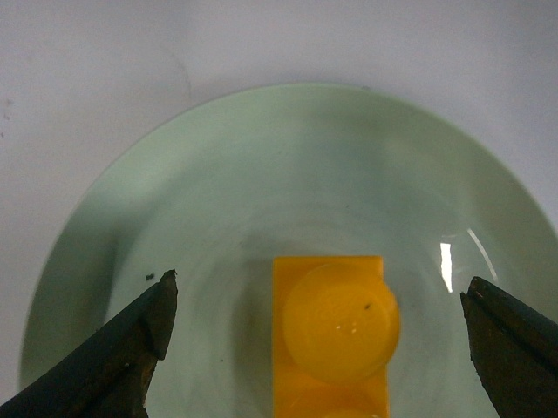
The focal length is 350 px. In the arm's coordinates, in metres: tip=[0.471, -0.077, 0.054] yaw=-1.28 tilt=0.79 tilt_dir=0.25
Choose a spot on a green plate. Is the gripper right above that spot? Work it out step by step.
Green plate: at (262, 148)
Going straight down, the gripper lands at: (317, 296)
Offset right in the image ≈ -0.016 m
Offset up in the image ≈ 0.056 m
Image right, in the arm's axes = (cos(yaw), sin(yaw)) = (cos(-1.28), sin(-1.28)) = (0.287, -0.958)
Image up, in the arm's axes = (-sin(yaw), cos(yaw)) = (0.958, 0.287)
Move = offset right × image right + offset up × image up = -0.016 × (0.287, -0.958) + 0.056 × (0.958, 0.287) = (0.049, 0.031) m
New position = tip + move = (0.471, -0.077) + (0.049, 0.031) = (0.520, -0.046) m
Distance to move = √(0.049² + 0.031²) = 0.058 m
Lined up (within 0.02 m)? 0.058 ≥ 0.02, so no
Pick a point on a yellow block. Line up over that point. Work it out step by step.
Yellow block: at (336, 331)
Going straight down, the gripper lands at: (317, 296)
Offset right in the image ≈ 0.002 m
Offset up in the image ≈ -0.008 m
Image right, in the arm's axes = (cos(yaw), sin(yaw)) = (cos(-1.28), sin(-1.28)) = (0.287, -0.958)
Image up, in the arm's axes = (-sin(yaw), cos(yaw)) = (0.958, 0.287)
Move = offset right × image right + offset up × image up = 0.002 × (0.287, -0.958) + (-0.008) × (0.958, 0.287) = (-0.007, -0.004) m
New position = tip + move = (0.471, -0.077) + (-0.007, -0.004) = (0.464, -0.081) m
Distance to move = √((-0.007)² + (-0.004)²) = 0.008 m
Lined up to begin with (within 0.02 m)? 0.008 < 0.02, so yes
